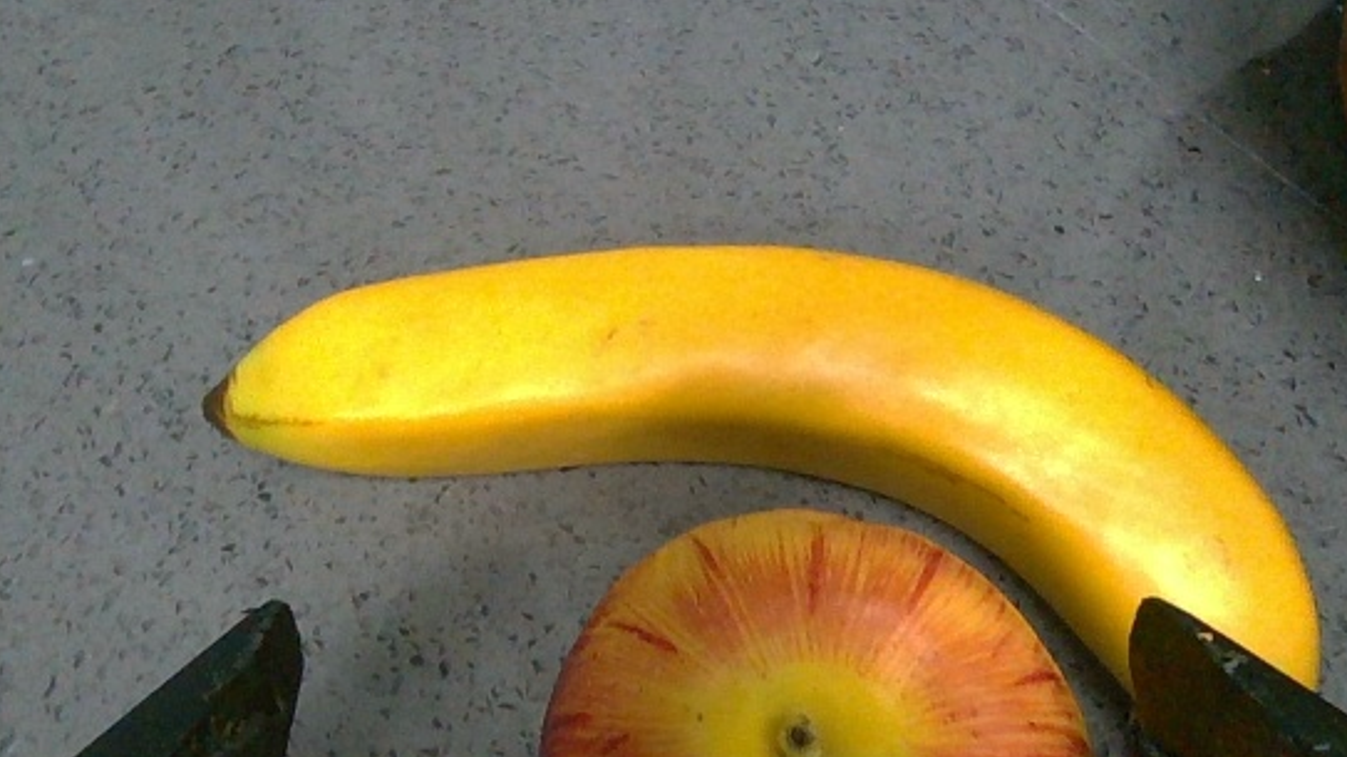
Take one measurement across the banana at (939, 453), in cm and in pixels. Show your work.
Real span ≈ 15.4 cm
Edges: (342, 292), (1295, 550)
Span in the image = √((1295 − 342)² + (550 − 292)²) = 987 px
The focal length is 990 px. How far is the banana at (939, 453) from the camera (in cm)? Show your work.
Depth = focal length × real span ÷ span in the image = 990 × 15.4 ÷ 987 = 15.4 cm
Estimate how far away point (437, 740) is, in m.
0.17
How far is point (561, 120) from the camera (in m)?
0.23
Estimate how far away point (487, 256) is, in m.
0.21
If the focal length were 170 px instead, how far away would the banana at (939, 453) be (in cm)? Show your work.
Depth = focal length × real span ÷ span in the image = 170 × 15.4 ÷ 987 = 2.7 cm
